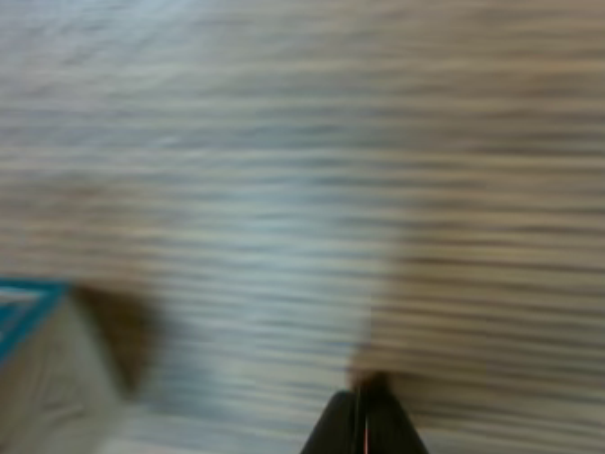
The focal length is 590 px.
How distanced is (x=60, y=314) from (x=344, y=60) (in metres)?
0.064

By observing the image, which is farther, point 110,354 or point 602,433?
point 110,354

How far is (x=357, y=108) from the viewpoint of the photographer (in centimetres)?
6.7

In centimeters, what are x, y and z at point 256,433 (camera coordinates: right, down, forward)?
(-0.8, 3.8, 11.0)

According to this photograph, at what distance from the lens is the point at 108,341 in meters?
0.107

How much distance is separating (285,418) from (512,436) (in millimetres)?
39

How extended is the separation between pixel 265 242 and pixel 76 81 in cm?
3.2

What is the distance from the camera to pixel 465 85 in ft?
0.202

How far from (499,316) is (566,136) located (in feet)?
0.091

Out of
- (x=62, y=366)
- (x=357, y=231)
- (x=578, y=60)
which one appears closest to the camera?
(x=578, y=60)

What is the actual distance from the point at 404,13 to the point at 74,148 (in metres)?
0.050

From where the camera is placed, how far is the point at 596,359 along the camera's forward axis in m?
0.077

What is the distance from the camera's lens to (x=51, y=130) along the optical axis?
0.083 m

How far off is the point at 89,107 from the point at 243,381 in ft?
0.168

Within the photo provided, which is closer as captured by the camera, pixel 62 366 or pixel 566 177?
pixel 566 177

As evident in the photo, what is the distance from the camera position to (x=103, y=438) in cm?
10.8

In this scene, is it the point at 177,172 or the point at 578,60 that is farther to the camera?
the point at 177,172

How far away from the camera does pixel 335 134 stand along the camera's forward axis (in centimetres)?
7.0

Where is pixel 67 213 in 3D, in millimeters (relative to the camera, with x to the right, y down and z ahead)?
(-35, -2, 92)

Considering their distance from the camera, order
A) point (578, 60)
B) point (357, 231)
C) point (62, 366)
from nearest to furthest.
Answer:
point (578, 60), point (357, 231), point (62, 366)

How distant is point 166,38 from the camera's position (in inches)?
2.75

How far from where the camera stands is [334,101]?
6.8 centimetres

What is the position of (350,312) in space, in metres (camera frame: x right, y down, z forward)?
(0.007, 0.012, 0.086)
